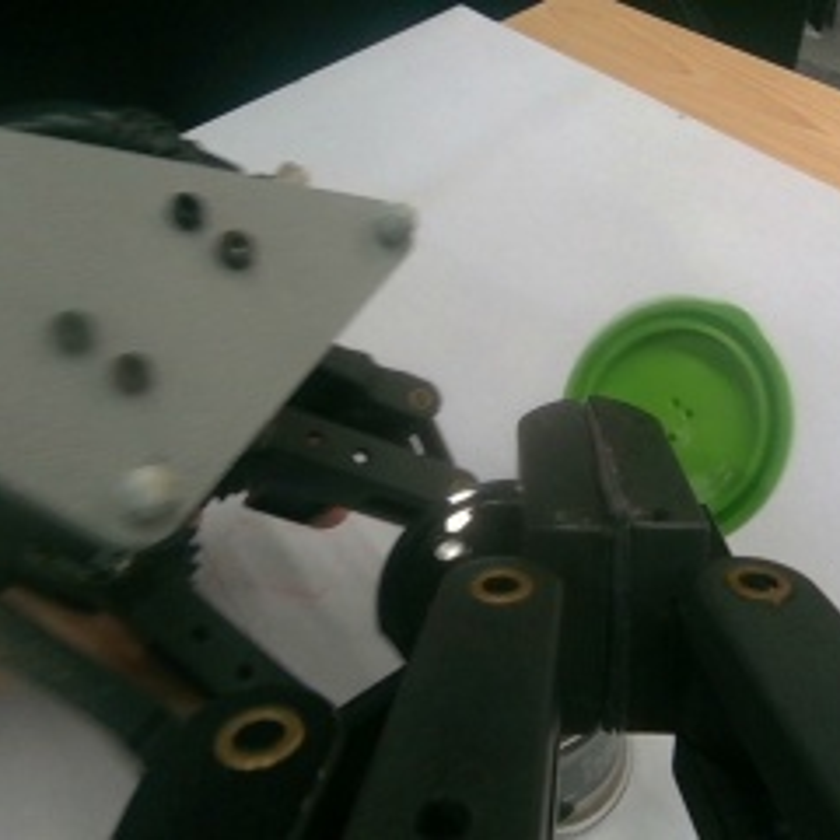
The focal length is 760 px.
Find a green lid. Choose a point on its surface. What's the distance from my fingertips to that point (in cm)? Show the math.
Where the fingertips would meet: at (573, 463), depth: about 11.2 cm
Green lid: at (691, 397), depth: about 12.7 cm
Ahead = object depth - fingertip depth = 12.7 - 11.2 = 1.5 cm
Right of the fingertips: about 2.1 cm
Down from the fingertips: about -1.0 cm
Distance = sqrt(ahead^2 + right^2 + down^2) = sqrt(1.5^2 + 2.1^2 + (-1.0)^2) = 2.8 cm
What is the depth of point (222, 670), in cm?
10.9
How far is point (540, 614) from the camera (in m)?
0.076
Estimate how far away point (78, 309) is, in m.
0.066
